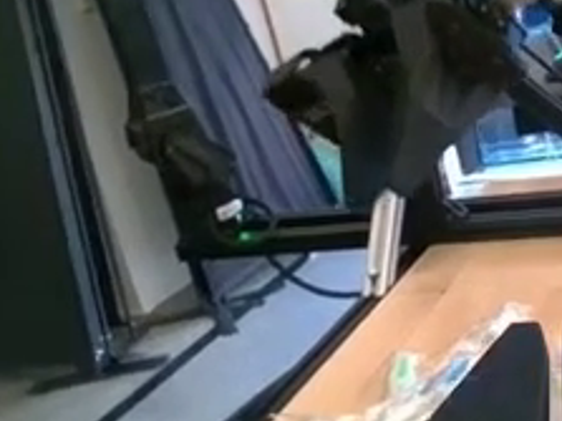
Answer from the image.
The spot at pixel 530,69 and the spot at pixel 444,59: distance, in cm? ~42.1 cm
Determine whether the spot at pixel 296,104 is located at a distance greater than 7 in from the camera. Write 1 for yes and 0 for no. 1
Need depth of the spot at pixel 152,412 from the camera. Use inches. ~93.8 in
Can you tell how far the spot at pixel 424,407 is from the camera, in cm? ~45.0 cm
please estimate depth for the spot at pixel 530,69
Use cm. ~72.1 cm
